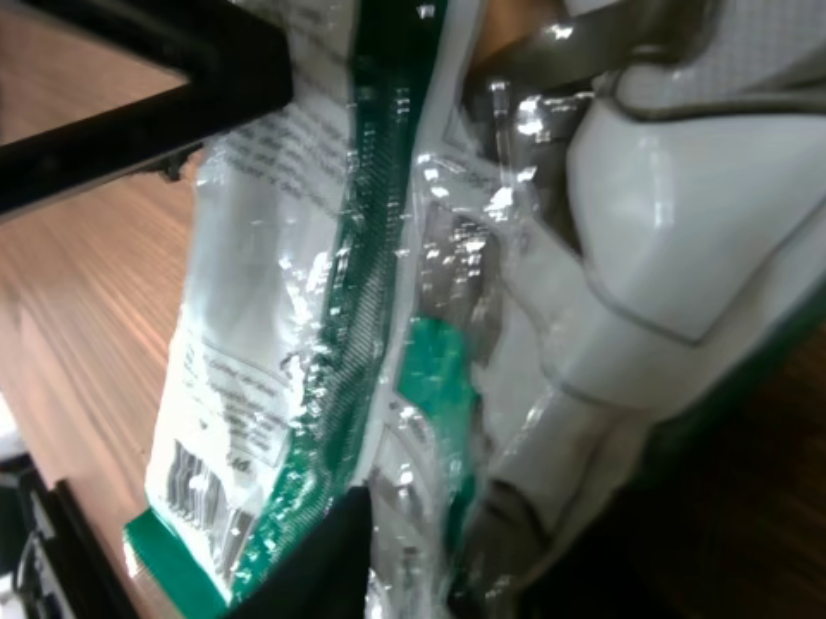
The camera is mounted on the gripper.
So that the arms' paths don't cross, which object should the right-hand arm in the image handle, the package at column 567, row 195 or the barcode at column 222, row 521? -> The package.
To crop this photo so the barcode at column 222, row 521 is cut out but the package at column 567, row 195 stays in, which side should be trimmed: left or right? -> Left.
